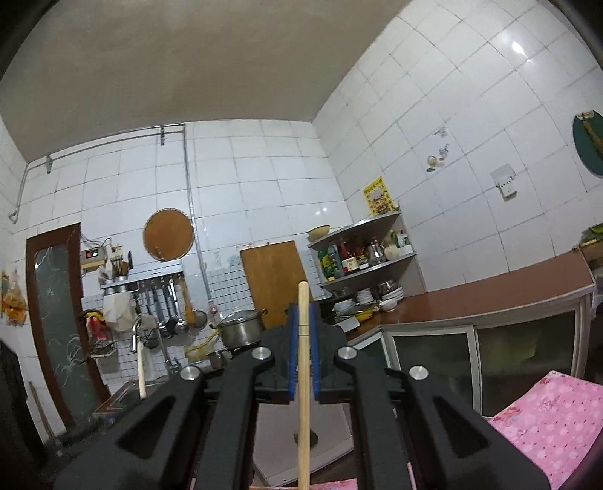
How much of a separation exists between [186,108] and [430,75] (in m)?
1.893

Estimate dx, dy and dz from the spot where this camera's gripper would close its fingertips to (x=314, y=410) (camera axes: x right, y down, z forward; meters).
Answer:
(0.060, 0.777, 0.824)

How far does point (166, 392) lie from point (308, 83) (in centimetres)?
227.5

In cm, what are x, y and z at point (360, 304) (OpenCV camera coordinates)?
(42.7, 41.6, 163.6)

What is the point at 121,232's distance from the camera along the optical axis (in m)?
1.238

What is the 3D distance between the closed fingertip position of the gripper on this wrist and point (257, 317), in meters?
1.059

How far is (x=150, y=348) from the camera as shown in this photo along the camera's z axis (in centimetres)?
110.4

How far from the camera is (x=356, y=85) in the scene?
5.397 ft

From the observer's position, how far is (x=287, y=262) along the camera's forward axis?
168.2 centimetres

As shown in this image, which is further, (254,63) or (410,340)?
(254,63)

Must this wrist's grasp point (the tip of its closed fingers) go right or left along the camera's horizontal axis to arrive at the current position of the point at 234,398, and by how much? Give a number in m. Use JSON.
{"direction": "left", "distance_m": 0.022}

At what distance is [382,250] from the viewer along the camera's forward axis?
1.561 metres

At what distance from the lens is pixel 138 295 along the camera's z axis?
1158 millimetres

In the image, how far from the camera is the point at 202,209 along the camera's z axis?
1541 mm

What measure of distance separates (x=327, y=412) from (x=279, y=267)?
1.024m

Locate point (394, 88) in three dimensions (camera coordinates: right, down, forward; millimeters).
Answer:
(695, -1198, 1343)

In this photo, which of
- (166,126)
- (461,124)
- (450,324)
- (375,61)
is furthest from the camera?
(166,126)

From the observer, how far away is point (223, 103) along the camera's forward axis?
1.658 m

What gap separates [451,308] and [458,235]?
550mm

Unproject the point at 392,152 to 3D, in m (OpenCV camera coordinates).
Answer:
(0.679, -0.720, 1.552)

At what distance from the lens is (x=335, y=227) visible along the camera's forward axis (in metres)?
1.996

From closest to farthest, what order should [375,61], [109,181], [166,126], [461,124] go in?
[461,124], [109,181], [375,61], [166,126]

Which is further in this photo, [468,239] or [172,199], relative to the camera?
[172,199]

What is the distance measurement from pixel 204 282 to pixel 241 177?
0.871 metres

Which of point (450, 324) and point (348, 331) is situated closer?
point (450, 324)

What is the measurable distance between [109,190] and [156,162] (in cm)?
44.1

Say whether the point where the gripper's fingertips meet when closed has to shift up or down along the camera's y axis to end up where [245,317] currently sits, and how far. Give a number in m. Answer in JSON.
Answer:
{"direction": "down", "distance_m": 0.303}
